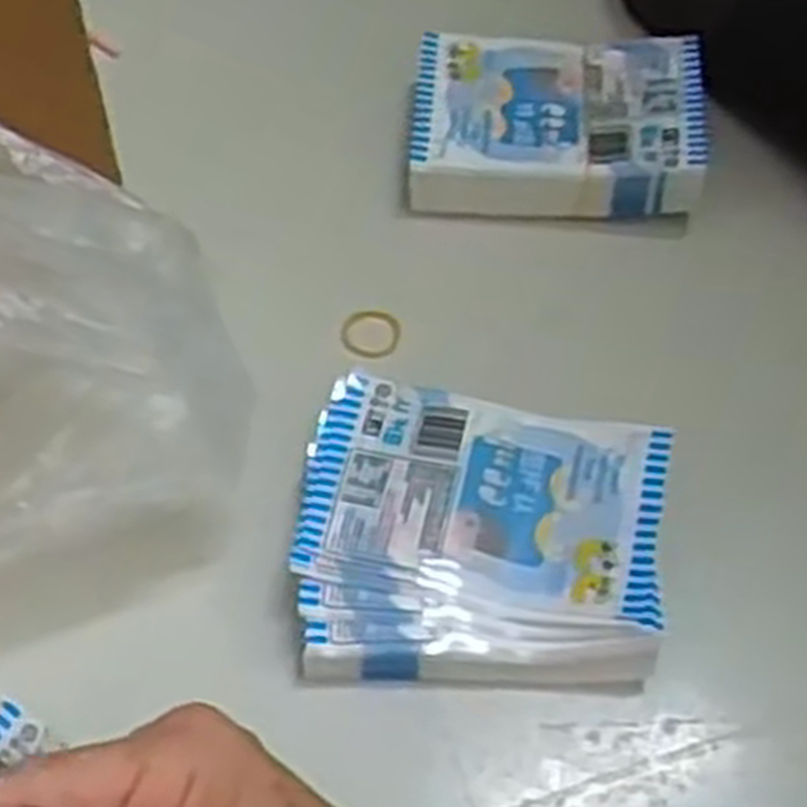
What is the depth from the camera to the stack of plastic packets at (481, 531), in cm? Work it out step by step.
Opposite edges: (292, 528), (660, 528)
Actual size across the line of sight ≈ 11.3 cm
Size in pixels = 660 − 292 = 368 px
Focal length ≈ 1310 px
Distance = focal length × actual size / size in pixels = 1310 × 11.3 / 368 = 40.2 cm
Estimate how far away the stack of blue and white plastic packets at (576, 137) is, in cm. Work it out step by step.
Opposite edges: (409, 126), (709, 131)
Actual size across the line of sight ≈ 11.1 cm
Size in pixels = √((709 − 409)² + (131 − 126)²) = 300 px
Distance = focal length × actual size / size in pixels = 1310 × 11.1 / 300 = 48.5 cm
